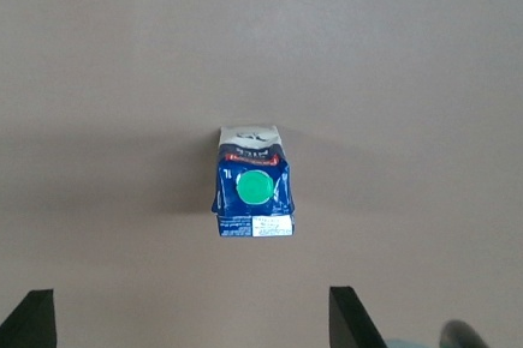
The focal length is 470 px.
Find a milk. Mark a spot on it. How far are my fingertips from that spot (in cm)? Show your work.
Where the fingertips would meet: pixel (192, 295), depth ~ 16.4 cm
Milk: pixel (255, 185), depth ~ 43.4 cm
Forward = object depth - fingertip depth = 43.4 - 16.4 = 27.0 cm
Right of the fingertips ~ 4.1 cm
Down from the fingertips ~ -0.5 cm
Straight-line distance = sqrt(forward**2 + right**2 + down**2) = sqrt(27.0**2 + 4.1**2 + (-0.5)**2) = 27.3 cm
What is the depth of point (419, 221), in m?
0.646
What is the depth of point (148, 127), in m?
0.633
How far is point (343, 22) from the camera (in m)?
0.612
